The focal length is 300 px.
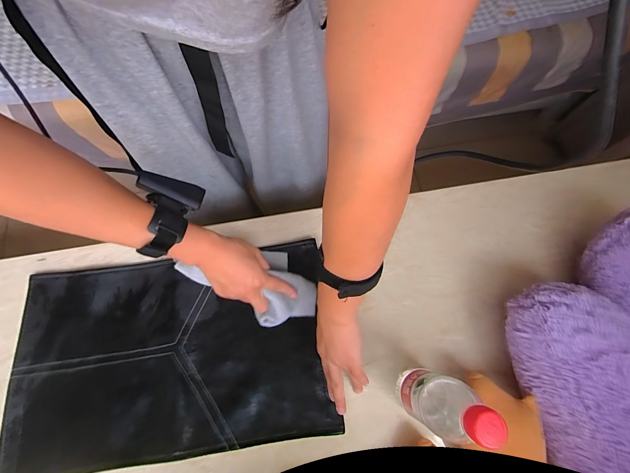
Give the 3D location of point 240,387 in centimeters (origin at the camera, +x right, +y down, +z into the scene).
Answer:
(-10.3, 20.8, 40.9)

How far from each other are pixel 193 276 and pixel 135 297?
0.347 feet

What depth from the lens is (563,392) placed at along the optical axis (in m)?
0.339

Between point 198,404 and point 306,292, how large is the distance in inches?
8.22

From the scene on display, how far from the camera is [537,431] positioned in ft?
1.101

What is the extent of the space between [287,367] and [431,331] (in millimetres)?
218

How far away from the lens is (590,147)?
1.000 meters

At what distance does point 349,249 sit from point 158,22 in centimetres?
20.2

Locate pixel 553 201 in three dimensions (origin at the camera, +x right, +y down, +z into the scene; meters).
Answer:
(0.429, -0.063, 0.532)

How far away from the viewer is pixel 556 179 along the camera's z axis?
554 millimetres

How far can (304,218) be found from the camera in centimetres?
49.8

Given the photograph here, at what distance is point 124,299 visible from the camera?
448 millimetres

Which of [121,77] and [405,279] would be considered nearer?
[121,77]

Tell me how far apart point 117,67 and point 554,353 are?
2.008ft

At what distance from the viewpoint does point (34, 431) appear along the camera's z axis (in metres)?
0.397

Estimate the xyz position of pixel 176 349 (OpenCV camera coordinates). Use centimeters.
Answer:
(-19.5, 15.9, 41.8)

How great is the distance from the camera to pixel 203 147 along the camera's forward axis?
0.459 meters

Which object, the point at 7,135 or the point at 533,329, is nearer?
the point at 7,135

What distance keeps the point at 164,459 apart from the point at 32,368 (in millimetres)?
226

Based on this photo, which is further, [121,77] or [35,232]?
[35,232]

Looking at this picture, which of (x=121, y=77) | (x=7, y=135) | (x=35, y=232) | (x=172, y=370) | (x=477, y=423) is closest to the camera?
(x=7, y=135)

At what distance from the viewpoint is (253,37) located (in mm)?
205

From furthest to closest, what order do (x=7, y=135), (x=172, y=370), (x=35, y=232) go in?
(x=35, y=232) → (x=172, y=370) → (x=7, y=135)
